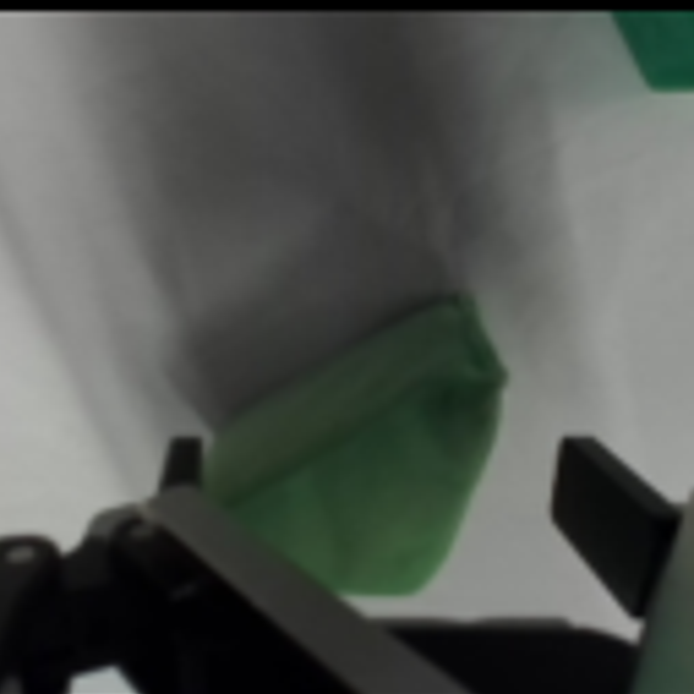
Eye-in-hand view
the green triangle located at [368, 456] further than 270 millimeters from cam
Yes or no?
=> No.
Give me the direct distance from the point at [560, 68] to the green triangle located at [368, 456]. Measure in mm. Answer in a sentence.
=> The segment joining the point at [560, 68] and the green triangle located at [368, 456] has a length of 134 millimeters.
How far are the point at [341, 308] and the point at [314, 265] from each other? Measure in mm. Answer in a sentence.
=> The point at [341, 308] and the point at [314, 265] sit about 18 millimeters from each other.
